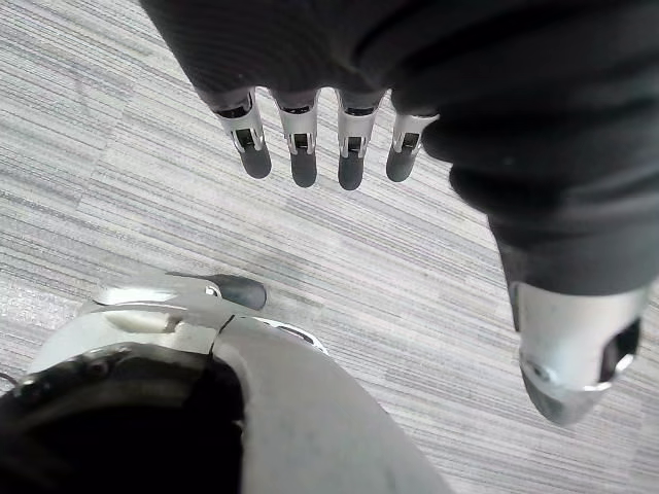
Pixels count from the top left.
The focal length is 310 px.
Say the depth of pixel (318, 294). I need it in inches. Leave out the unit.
23.5
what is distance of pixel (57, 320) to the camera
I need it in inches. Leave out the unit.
19.9
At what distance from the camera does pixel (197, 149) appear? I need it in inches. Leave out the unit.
21.6
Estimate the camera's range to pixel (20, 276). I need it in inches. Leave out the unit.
19.4
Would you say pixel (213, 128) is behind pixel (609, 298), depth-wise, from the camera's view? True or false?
True.
